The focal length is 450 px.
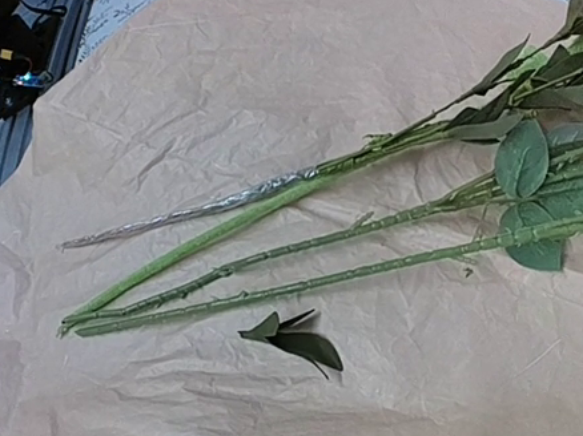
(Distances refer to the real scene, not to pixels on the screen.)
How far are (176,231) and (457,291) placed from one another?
0.179m

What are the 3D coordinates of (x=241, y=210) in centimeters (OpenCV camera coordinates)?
(-3.1, -0.5, 28.5)

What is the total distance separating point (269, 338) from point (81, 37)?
0.472m

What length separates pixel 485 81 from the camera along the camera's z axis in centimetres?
23.8

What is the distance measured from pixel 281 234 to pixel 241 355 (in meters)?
0.075

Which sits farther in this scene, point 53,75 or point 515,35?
point 53,75

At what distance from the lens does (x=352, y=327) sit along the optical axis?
224 millimetres

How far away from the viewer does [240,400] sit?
0.212m

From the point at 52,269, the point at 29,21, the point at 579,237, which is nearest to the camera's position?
the point at 579,237

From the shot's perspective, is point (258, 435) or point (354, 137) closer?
point (258, 435)

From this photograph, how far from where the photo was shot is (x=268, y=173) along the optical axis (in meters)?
0.292

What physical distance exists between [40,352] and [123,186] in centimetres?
13.6

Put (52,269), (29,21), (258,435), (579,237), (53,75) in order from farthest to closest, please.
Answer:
(29,21), (53,75), (52,269), (579,237), (258,435)

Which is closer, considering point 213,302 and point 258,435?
point 258,435

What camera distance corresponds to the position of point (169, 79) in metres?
0.343

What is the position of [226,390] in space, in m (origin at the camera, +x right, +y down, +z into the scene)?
(-0.034, 0.088, 0.219)

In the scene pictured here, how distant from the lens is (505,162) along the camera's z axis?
22.0 cm

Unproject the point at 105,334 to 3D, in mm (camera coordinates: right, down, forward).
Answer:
(-121, 74, 271)

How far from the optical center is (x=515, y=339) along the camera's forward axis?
19.9 centimetres

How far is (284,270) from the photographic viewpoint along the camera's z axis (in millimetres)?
255

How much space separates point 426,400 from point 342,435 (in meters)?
0.044

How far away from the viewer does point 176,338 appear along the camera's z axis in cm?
25.3

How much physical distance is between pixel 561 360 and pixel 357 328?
105mm
